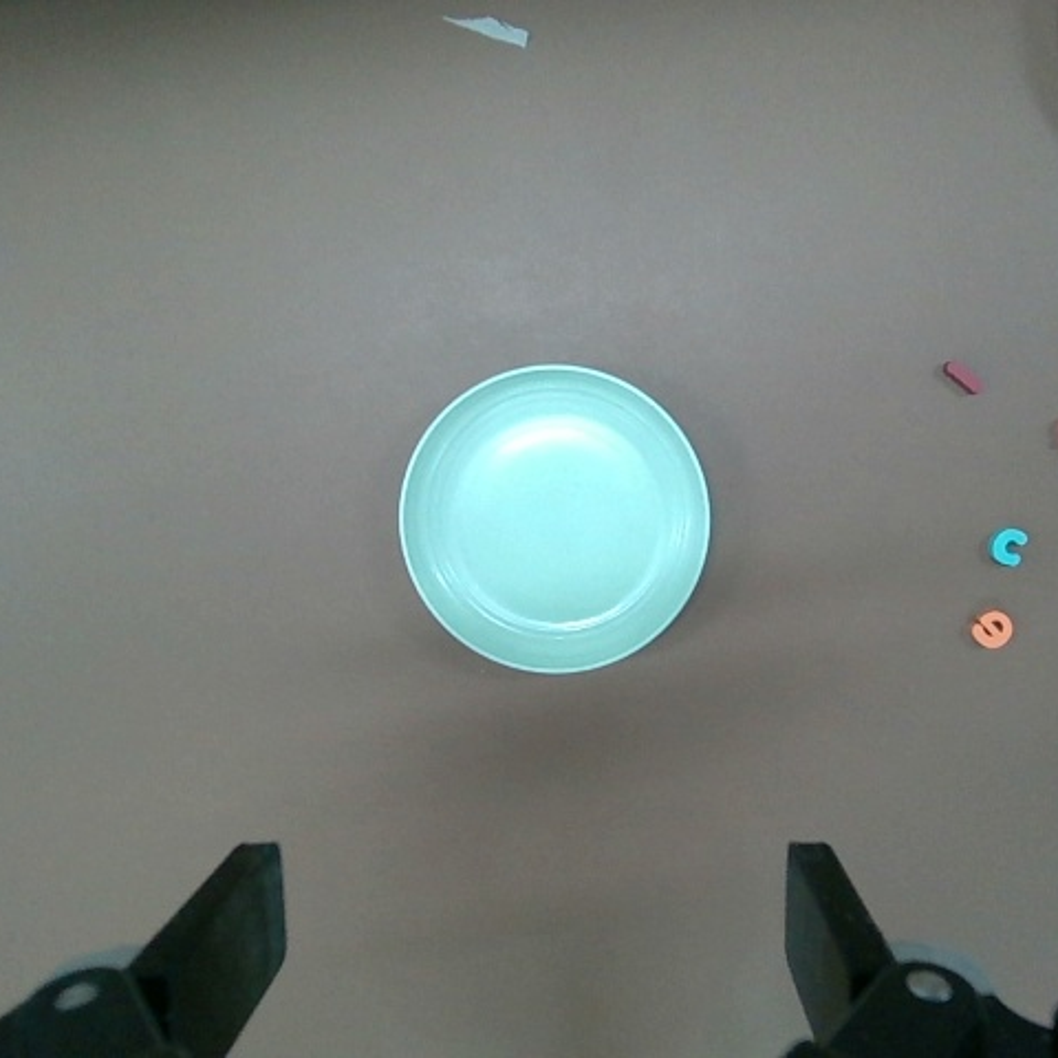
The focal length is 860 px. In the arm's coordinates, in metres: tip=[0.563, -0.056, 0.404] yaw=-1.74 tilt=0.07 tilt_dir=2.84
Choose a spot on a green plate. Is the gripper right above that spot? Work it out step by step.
Green plate: pixel (552, 512)
Going straight down, the gripper lands at: (581, 536)
Offset right in the picture ≈ -0.019 m
Offset up in the picture ≈ 0.016 m
Picture right, in the arm's axes = (cos(yaw), sin(yaw)) = (cos(-1.74), sin(-1.74)) = (-0.168, -0.986)
Picture up, in the arm's axes = (-sin(yaw), cos(yaw)) = (0.986, -0.168)
Move = offset right * picture right + offset up * picture up = -0.019 * (-0.168, -0.986) + 0.016 * (0.986, -0.168) = (0.019, 0.016) m
Goal = tip + move = (0.563, -0.056) + (0.019, 0.016) = (0.582, -0.040) m
Distance to move = sqrt(0.019^2 + 0.016^2) = 0.025 m
Lined up (within 0.02 m)? 0.025 >= 0.02, so no
